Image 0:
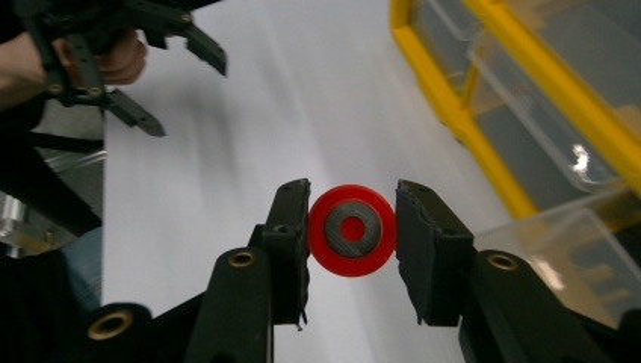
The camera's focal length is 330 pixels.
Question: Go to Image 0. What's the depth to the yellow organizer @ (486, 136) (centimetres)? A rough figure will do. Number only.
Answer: 26

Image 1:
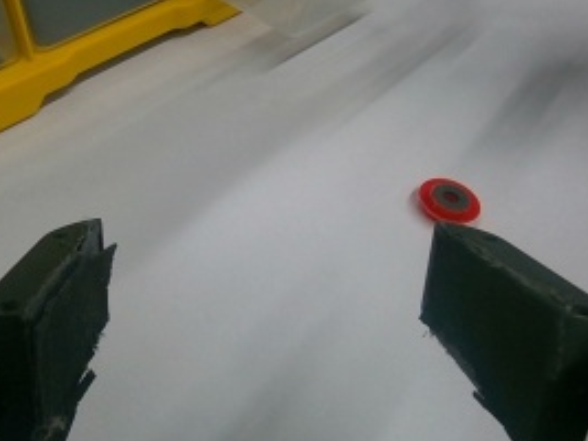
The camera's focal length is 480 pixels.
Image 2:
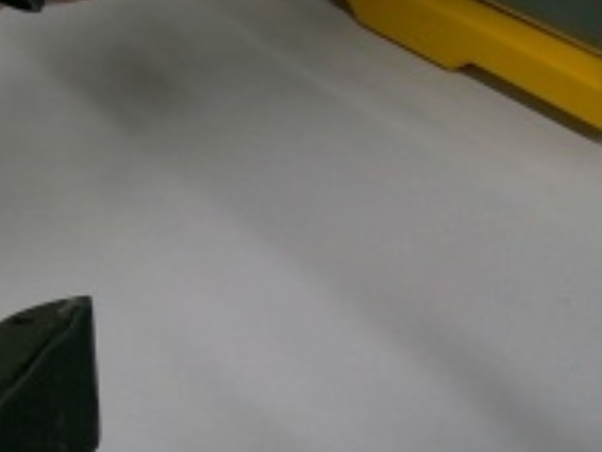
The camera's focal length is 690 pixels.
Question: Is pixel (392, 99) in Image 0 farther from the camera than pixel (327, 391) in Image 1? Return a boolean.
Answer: true

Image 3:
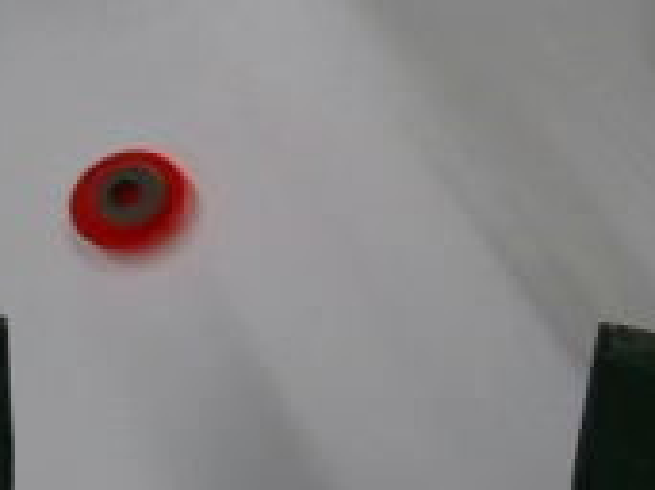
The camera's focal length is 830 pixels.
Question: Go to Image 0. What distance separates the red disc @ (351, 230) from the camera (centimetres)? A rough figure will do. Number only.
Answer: 9

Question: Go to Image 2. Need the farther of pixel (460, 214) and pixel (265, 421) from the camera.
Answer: pixel (460, 214)

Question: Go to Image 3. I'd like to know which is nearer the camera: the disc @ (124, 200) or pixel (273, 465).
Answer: pixel (273, 465)

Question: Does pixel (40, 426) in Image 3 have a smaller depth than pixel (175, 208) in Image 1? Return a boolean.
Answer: true

